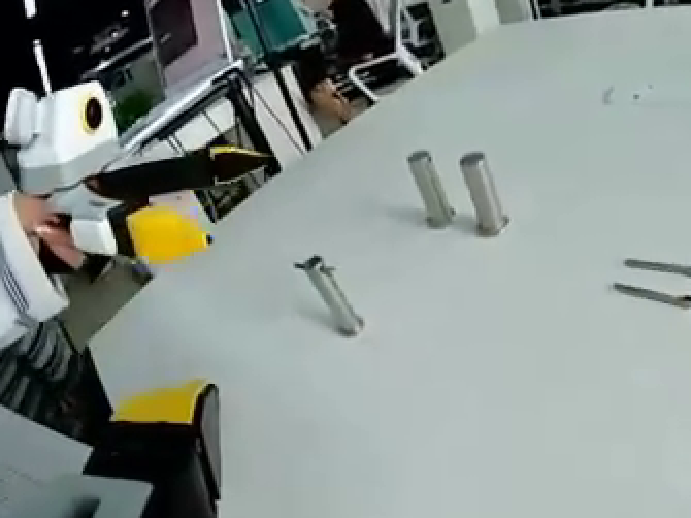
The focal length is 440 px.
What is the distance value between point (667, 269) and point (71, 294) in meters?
3.914

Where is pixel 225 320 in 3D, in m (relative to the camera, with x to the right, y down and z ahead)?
(-0.113, 0.059, 0.397)

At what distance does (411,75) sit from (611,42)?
1.727m

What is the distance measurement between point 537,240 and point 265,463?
0.796 feet

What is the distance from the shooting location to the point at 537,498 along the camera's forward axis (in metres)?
0.162

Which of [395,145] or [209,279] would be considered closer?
[209,279]

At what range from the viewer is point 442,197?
35.9 centimetres

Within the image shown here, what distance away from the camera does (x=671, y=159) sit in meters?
0.288

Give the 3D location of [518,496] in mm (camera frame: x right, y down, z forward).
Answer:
(71, 111, 168)

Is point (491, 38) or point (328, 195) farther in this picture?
point (491, 38)

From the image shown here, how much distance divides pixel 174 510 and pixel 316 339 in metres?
0.254

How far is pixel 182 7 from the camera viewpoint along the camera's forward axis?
27.72 inches

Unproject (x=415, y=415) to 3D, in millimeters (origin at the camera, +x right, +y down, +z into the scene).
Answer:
(35, 88, 231)

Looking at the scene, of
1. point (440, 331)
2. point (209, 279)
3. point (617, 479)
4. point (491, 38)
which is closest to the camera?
point (617, 479)

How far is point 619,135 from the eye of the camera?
1.155 ft

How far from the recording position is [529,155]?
15.58 inches

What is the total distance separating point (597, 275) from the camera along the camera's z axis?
243 mm

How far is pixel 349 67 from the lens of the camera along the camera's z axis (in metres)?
2.222

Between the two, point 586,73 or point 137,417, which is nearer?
point 137,417

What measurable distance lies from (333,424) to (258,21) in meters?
1.906

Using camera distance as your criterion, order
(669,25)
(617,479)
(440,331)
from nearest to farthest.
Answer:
(617,479)
(440,331)
(669,25)

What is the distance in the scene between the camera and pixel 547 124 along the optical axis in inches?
17.07

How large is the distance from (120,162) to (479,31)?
3376mm
